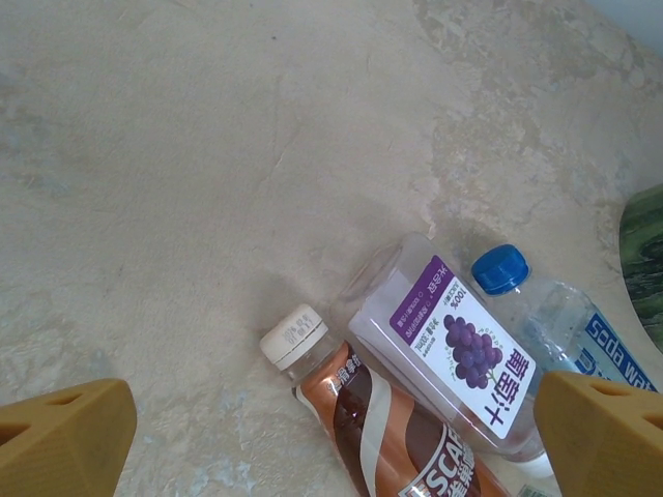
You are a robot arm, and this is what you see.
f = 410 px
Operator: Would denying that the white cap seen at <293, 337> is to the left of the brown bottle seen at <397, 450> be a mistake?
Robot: yes
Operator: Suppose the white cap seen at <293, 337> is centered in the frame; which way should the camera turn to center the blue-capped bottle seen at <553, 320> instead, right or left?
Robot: right
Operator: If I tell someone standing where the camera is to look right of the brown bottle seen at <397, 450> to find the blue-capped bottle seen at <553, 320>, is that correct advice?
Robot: yes
